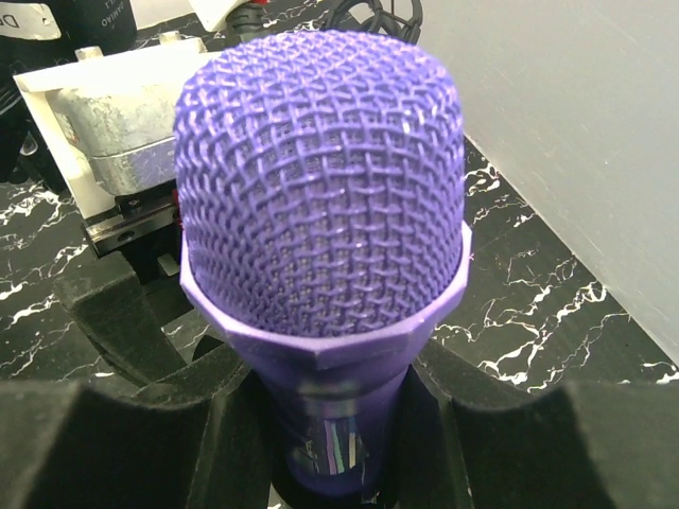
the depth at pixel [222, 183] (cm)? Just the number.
5.6
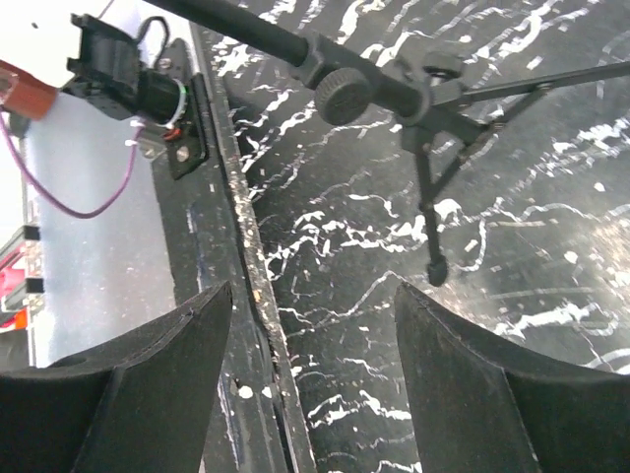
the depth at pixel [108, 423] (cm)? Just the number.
6.3
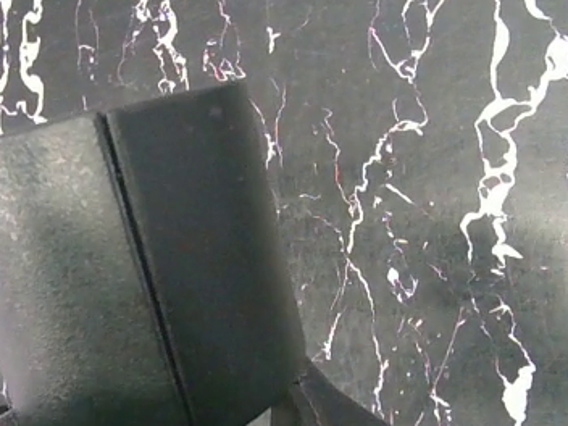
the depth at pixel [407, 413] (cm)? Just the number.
34.1
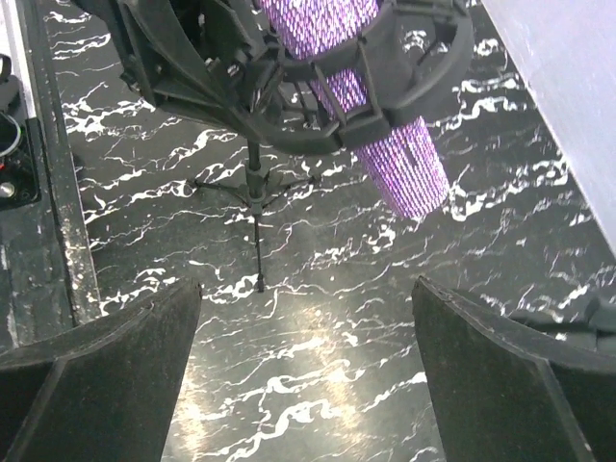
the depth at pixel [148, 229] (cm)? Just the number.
49.8
